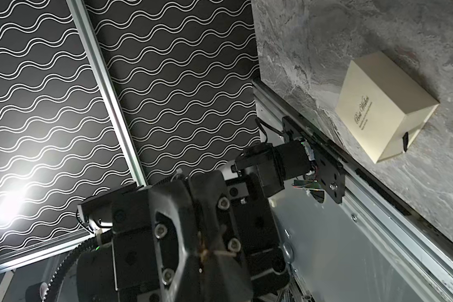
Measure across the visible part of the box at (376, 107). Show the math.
True size ≈ 8.1 cm
Edges: (353, 135), (406, 74)
Size in pixels = sqrt((406 - 353)^2 + (135 - 74)^2) = 81 px
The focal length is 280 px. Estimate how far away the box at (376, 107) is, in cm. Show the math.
Depth = focal length * true size / size in pixels = 280 * 8.1 / 81 = 28.0 cm
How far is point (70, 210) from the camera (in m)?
0.81
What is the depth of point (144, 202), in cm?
17.7
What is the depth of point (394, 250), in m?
0.36
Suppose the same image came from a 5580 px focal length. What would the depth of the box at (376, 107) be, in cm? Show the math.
Depth = focal length * true size / size in pixels = 5580 * 8.1 / 81 = 558.0 cm
